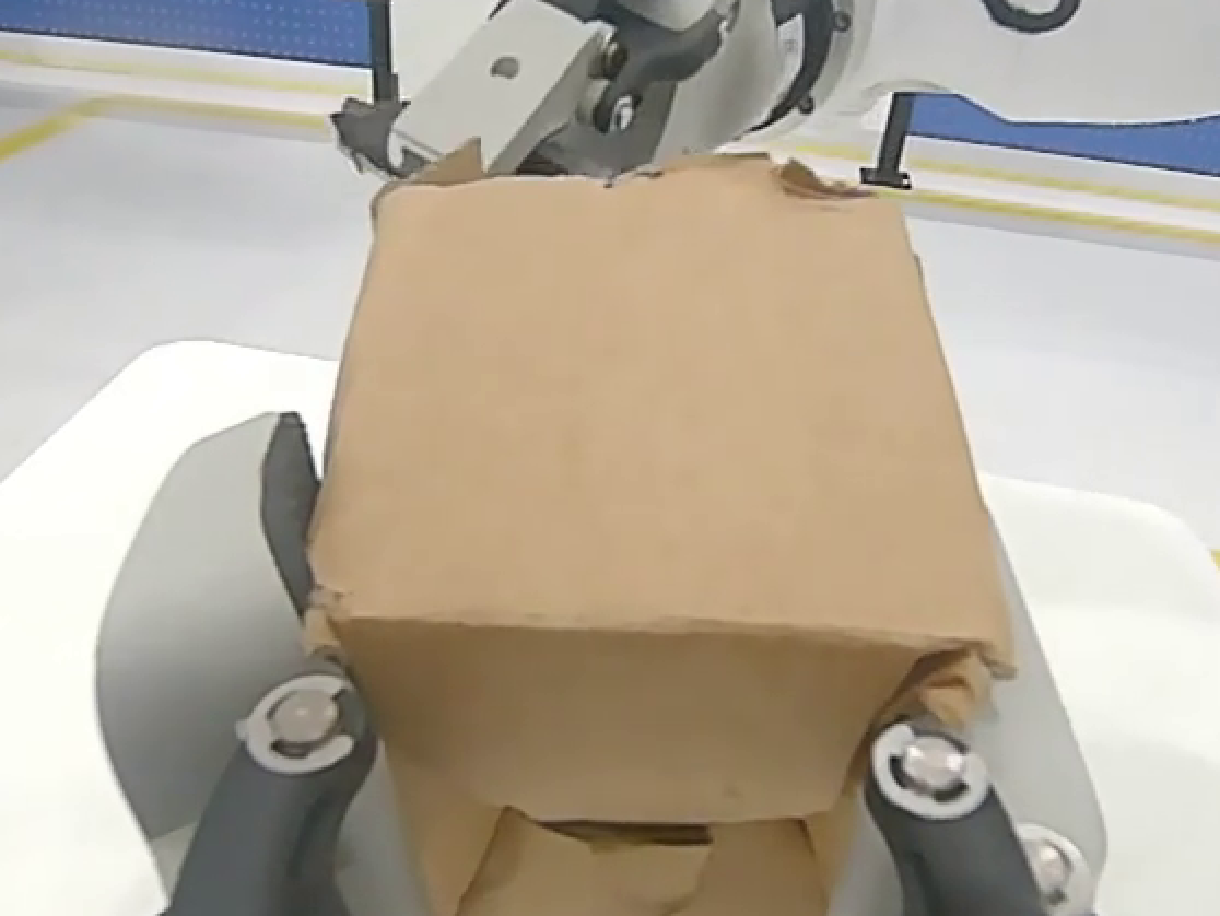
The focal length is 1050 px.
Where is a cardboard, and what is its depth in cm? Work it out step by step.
Pixel: (648, 523)
Edge pixels: (314, 600), (998, 578)
Size in the image = √((998 - 314)² + (600 - 578)²) = 684 px
True size ≈ 6.4 cm
Depth = focal length × true size / size in the image = 1050 × 6.4 / 684 = 9.8 cm
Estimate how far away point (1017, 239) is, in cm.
263.7
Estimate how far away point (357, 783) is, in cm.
8.9
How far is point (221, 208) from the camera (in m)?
2.297
